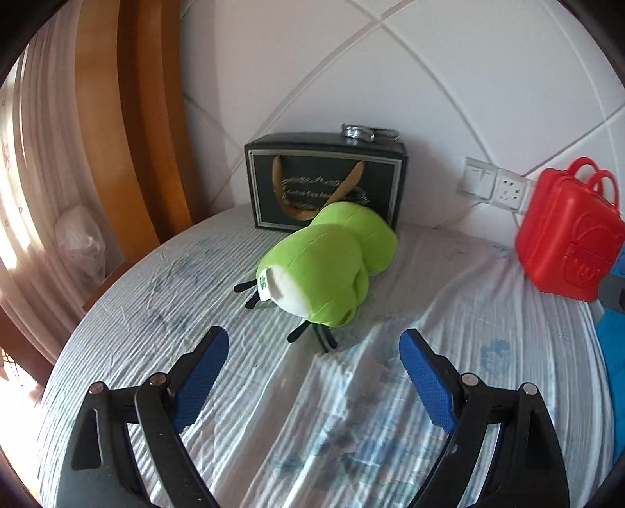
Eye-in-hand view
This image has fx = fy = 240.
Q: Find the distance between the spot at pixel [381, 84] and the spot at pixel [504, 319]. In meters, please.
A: 0.469
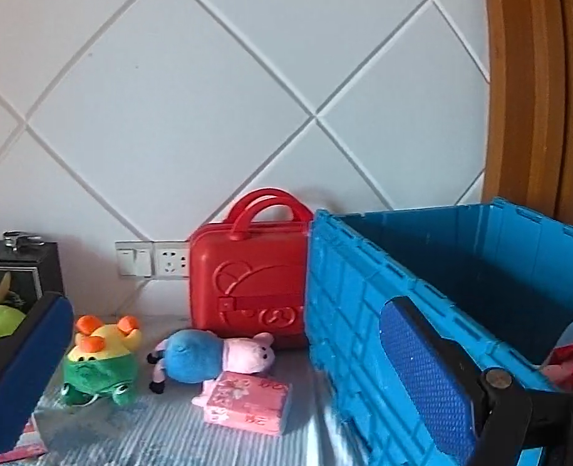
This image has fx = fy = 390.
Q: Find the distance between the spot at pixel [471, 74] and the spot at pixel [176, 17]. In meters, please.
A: 0.709
